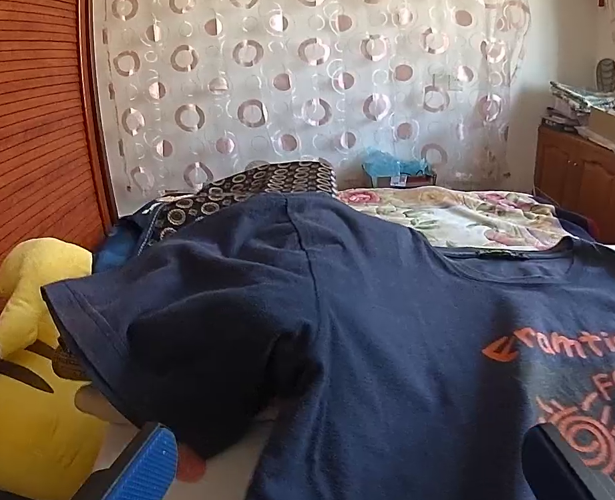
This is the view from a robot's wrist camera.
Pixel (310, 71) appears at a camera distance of 1.89 m.
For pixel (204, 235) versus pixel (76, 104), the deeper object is pixel (76, 104).
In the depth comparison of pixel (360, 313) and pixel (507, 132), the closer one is pixel (360, 313).
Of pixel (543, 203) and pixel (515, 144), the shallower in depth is pixel (543, 203).
